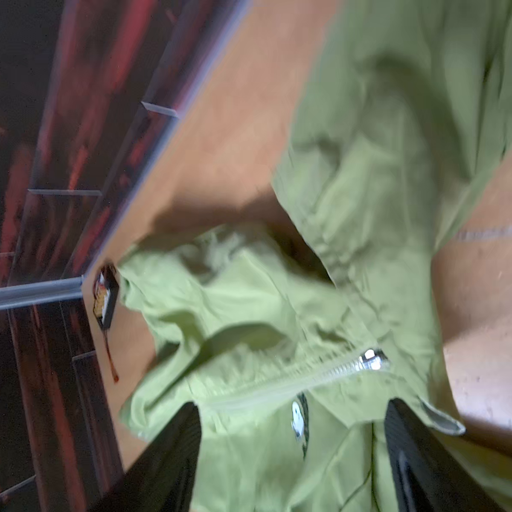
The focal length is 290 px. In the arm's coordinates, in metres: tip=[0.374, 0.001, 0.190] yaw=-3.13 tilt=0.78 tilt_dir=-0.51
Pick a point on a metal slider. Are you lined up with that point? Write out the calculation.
Metal slider: pixel (371, 357)
Going straight down, the gripper lands at: (394, 328)
Gap right in the image ≈ -0.019 m
Gap up in the image ≈ -0.027 m
Image right, in the arm's axes = (cos(yaw), sin(yaw)) = (cos(-3.13), sin(-3.13)) = (-1.000, -0.012)
Image up, in the arm's axes = (-sin(yaw), cos(yaw)) = (0.012, -1.000)
Move = gap right * image right + gap up * image up = -0.019 * (-1.000, -0.012) + (-0.027) * (0.012, -1.000) = (0.019, 0.027) m
Target = tip + move = (0.374, 0.001) + (0.019, 0.027) = (0.393, 0.028) m
Length of the move = sqrt(0.019^2 + 0.027^2) = 0.033 m
Lined up (within 0.02 m)? 0.033 >= 0.02, so no
